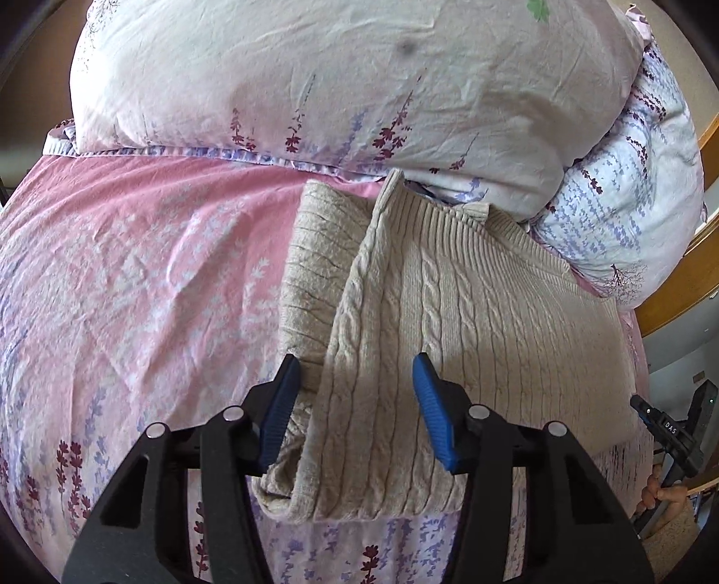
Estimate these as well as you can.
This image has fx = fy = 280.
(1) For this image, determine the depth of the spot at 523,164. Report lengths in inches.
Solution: 7.3 in.
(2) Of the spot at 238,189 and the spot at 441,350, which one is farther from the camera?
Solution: The spot at 238,189.
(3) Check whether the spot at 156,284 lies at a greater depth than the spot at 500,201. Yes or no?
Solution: No.
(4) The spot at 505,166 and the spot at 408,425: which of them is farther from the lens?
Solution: The spot at 505,166.
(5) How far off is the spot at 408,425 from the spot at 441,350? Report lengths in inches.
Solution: 2.0 in.
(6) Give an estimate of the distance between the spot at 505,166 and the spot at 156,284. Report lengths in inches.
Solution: 10.4 in.
